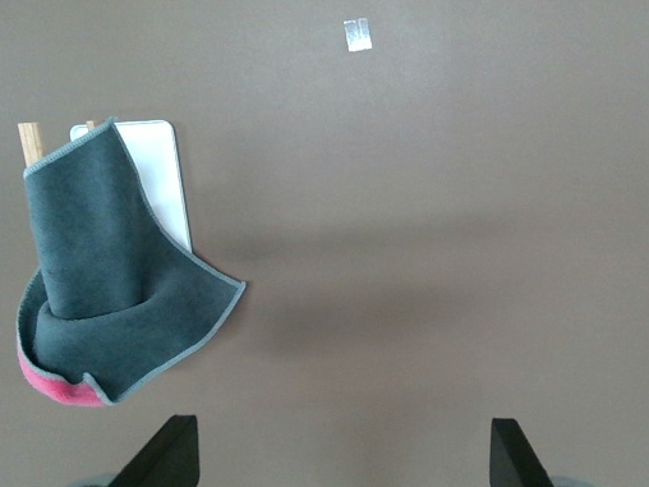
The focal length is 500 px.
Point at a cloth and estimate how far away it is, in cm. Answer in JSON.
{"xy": [120, 303], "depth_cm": 46.0}
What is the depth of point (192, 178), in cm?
53.4
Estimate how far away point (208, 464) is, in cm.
61.3
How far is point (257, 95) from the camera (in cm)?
51.6
